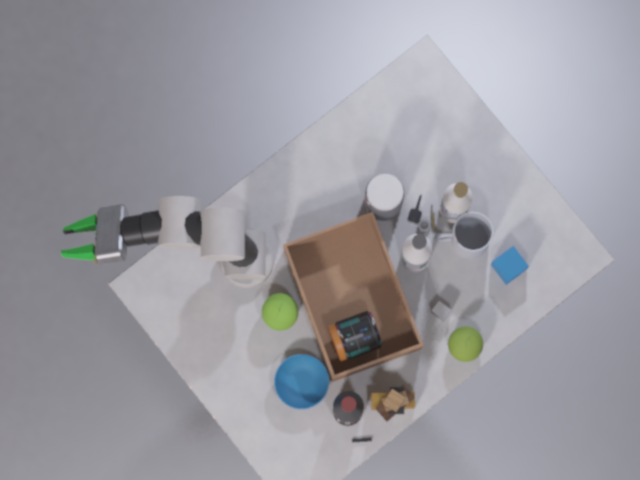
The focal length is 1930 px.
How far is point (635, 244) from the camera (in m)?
4.99
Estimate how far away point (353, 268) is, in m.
4.10
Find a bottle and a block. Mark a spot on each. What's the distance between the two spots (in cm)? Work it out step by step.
Bottle: at (455, 201), depth ≈ 394.4 cm
Block: at (509, 265), depth ≈ 404.3 cm
Offset in the image plane ≈ 17.9 cm
Depth offset = 404.3 - 394.4 = 9.9 cm
Total distance = sqrt(offset in the image plane^2 + depth offset^2) = sqrt(17.9^2 + 9.9^2) = 20.5 cm
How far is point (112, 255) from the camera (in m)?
3.76
